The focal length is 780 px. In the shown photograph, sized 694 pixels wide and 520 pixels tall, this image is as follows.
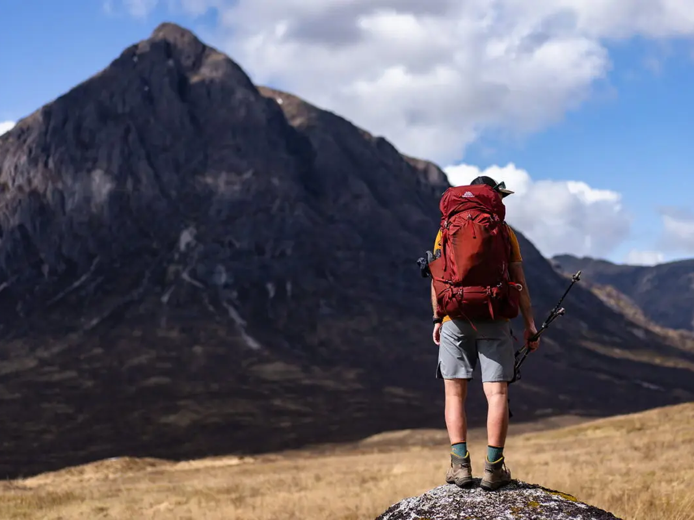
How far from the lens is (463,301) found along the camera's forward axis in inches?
249

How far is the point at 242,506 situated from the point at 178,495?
3895 millimetres

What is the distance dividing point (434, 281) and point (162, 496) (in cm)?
1676

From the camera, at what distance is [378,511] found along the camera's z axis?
1387 centimetres

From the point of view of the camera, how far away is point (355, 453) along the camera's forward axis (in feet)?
170

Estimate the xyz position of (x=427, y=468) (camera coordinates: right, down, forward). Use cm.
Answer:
(253, 660, 2460)

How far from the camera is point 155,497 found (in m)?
21.1

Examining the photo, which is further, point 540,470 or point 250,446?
point 250,446

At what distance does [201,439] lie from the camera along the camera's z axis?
7687 centimetres

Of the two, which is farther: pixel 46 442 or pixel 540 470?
pixel 46 442

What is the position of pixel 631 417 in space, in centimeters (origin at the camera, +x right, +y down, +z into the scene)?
(1713, 949, 4668)

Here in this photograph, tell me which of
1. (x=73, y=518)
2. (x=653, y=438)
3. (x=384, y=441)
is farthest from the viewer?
(x=384, y=441)

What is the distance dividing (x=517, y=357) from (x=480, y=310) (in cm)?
113

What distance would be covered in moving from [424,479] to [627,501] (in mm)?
9750

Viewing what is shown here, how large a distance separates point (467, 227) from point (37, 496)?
65.1ft

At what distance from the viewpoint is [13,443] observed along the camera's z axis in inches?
3022

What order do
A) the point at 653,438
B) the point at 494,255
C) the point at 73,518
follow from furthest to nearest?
the point at 653,438
the point at 73,518
the point at 494,255

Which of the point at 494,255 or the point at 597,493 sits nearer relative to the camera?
the point at 494,255

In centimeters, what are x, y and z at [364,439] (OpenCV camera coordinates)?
(163, 1660, 7174)

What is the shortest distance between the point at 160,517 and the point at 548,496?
13.0 meters

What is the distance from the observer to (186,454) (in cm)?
6830

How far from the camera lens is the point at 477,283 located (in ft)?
20.8

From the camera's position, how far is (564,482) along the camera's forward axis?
1422 centimetres
